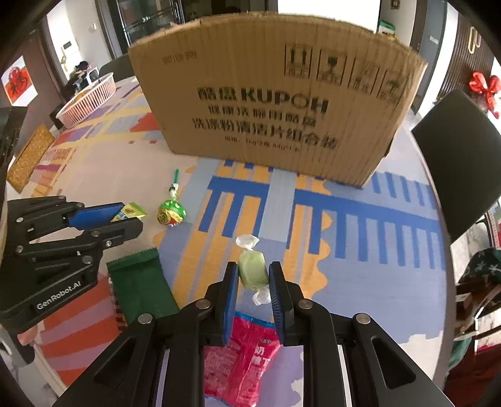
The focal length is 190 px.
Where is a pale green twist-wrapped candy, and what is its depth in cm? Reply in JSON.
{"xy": [253, 270], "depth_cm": 11.9}
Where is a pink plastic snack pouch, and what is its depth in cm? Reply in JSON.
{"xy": [244, 354], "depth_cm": 10.6}
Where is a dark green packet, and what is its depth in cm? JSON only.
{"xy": [141, 288], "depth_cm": 13.1}
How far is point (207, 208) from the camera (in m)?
0.183
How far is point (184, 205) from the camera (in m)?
0.186
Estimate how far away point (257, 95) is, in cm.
12.4
